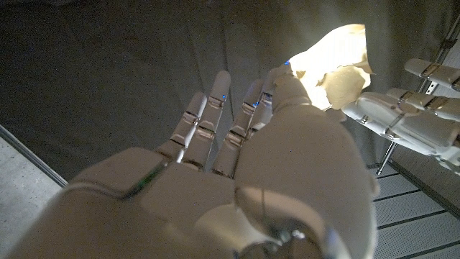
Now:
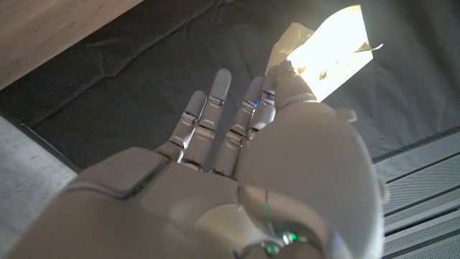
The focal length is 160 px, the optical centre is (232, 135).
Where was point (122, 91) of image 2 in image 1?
[67, 30]
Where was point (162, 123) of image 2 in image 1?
[116, 86]
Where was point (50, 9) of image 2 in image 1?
out of view
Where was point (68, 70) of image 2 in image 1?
out of view
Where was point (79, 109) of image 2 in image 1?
out of view
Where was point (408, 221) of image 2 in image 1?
hidden
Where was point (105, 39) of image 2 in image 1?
out of view
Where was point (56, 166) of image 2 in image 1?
out of view
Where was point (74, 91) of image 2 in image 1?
out of view
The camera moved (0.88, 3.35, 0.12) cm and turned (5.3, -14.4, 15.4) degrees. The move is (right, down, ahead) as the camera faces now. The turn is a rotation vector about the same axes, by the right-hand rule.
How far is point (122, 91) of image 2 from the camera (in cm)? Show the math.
In image 1: (67, 30)
Lens distortion: small, but non-square pixels can throw off triangulation
Depth by eye ≈ 52.0 cm
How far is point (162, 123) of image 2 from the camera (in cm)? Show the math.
In image 1: (116, 86)
Lens distortion: small
Corrected for the turn = (116, 86) rotated by (-5.3, 14.4, -15.4) degrees = (164, 130)
Parallax in y = 130 − 123 = 7 px, too small to triangulate
Depth by eye ≈ 57.1 cm
